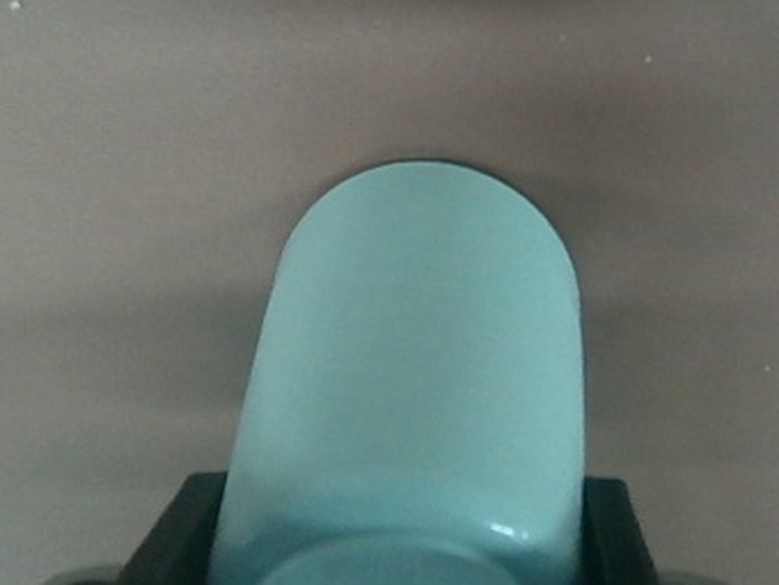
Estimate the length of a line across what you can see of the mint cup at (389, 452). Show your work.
True size ≈ 5.5 cm
Opposite edges: (234, 450), (582, 455)
Size in the image = √((582 − 234)² + (455 − 450)²) = 348 px
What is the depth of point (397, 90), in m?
0.179
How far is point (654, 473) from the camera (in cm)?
21.9
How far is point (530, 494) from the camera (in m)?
0.126
